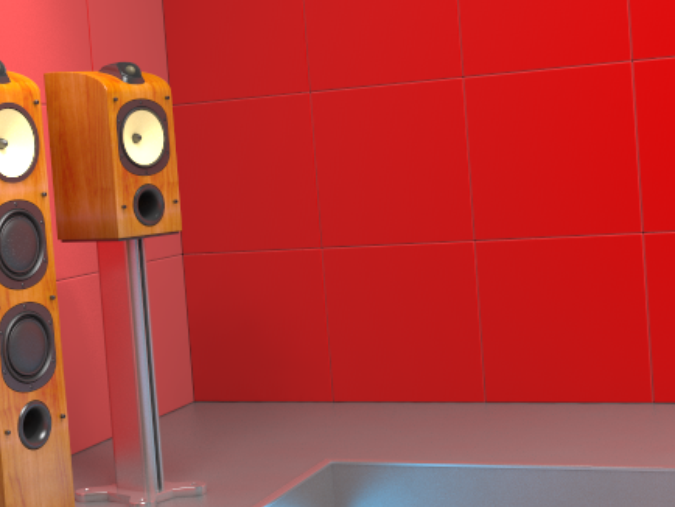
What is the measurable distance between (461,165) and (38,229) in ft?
5.79

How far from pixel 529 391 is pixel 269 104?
1218mm

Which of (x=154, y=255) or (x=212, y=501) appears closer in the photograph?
(x=212, y=501)

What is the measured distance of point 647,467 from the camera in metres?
3.34

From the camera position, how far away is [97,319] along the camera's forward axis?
13.3 feet

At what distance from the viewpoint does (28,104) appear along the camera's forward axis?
9.15 ft

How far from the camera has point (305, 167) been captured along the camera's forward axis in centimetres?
442

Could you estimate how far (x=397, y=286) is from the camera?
4354mm

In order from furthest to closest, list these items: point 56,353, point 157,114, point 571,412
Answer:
point 571,412 > point 157,114 > point 56,353

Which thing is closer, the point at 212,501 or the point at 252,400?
the point at 212,501

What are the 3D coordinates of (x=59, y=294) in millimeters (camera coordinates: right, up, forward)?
(-788, -117, 3870)

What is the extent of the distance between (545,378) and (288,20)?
138 centimetres

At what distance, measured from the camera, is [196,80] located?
4526mm

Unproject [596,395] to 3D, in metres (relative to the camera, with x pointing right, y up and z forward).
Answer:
(0.77, -0.42, 4.18)

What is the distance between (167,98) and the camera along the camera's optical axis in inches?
129

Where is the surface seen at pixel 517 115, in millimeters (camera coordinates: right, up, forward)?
(535, 413, 4176)

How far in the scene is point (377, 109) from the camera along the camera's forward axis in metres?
4.32

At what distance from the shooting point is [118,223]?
317 centimetres

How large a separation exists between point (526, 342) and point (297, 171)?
0.90 m

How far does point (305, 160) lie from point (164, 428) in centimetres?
96

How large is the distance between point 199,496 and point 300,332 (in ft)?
4.01

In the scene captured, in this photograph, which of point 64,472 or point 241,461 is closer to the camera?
point 64,472

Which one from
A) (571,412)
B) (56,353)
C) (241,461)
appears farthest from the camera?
(571,412)
